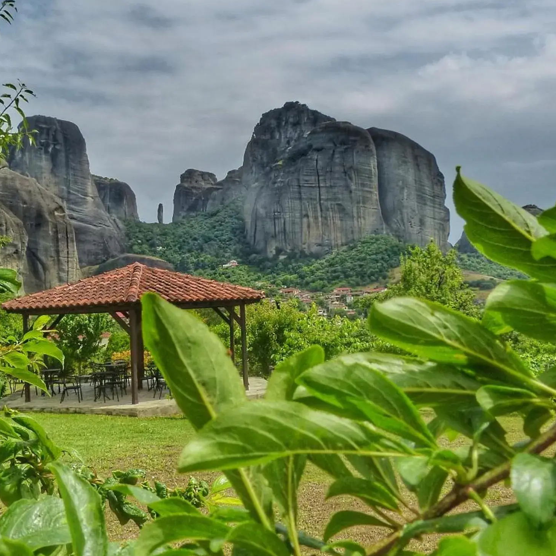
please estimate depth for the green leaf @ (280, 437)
24.4 cm
